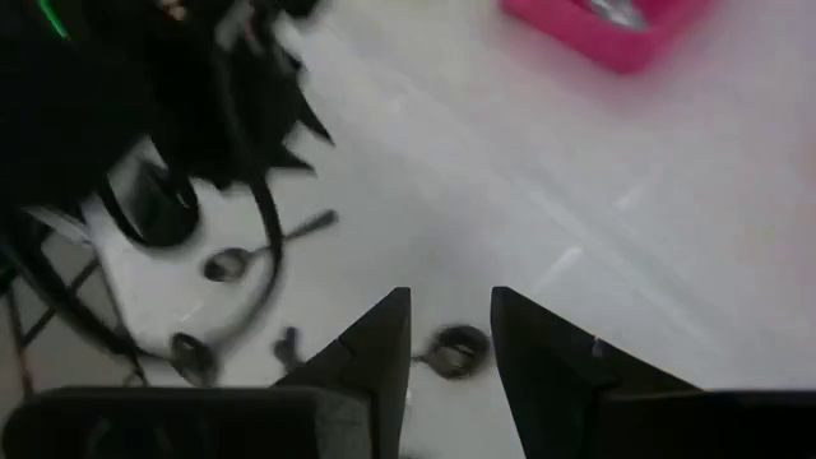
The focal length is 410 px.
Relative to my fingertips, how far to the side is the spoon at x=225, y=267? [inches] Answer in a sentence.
The left-right offset of the spoon at x=225, y=267 with respect to the end effector is 8.5 inches to the left.
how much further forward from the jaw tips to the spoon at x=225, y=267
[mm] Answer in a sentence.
Looking down the gripper's axis, the fingertips are behind the spoon at x=225, y=267 by 314 millimeters.
